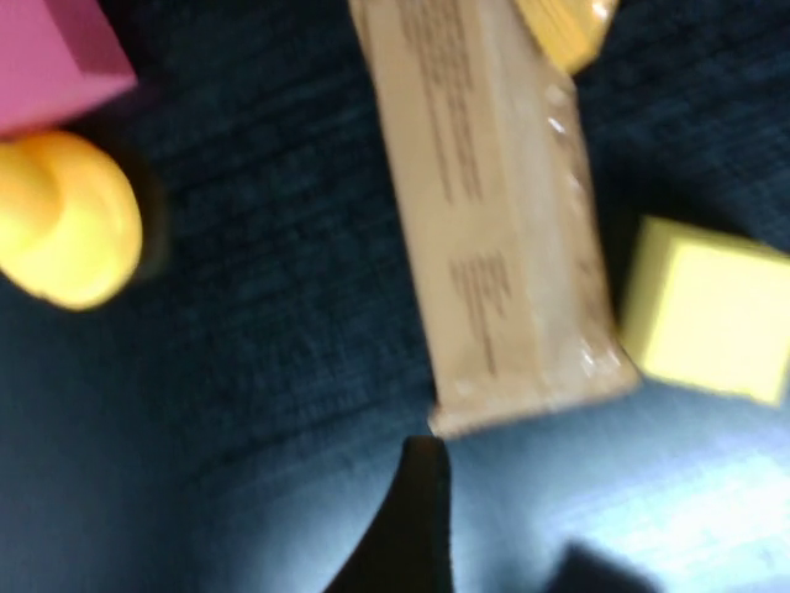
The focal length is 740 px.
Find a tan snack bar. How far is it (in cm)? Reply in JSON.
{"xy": [494, 210], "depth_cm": 20.1}
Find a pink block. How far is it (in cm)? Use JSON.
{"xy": [51, 56], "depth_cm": 18.8}
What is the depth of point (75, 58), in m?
0.19
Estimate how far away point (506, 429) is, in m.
0.23
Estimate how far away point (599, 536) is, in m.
0.23
